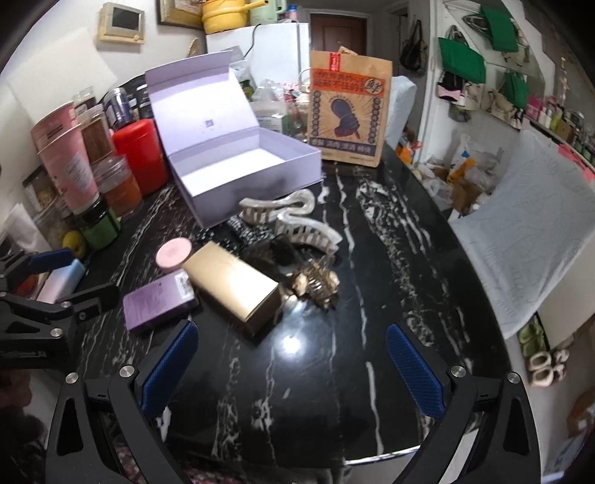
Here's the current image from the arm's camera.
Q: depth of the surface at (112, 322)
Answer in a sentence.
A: In camera coordinates, the surface at (112, 322) has a depth of 210 millimetres.
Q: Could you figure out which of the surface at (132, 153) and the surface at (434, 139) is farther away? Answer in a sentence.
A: Of the surface at (132, 153) and the surface at (434, 139), the one sitting further away is the surface at (434, 139).
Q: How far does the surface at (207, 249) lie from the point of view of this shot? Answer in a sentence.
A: The camera's distance to the surface at (207, 249) comes out to 234 millimetres.
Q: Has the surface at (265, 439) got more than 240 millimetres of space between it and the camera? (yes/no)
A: No
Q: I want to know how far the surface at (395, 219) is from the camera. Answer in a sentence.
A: The camera's distance to the surface at (395, 219) comes out to 320 millimetres.
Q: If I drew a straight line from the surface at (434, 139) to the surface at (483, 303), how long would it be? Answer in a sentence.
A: The surface at (434, 139) and the surface at (483, 303) sit about 2096 millimetres from each other.
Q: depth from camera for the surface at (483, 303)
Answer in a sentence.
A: Along the camera's viewing axis, the surface at (483, 303) is 210 millimetres out.
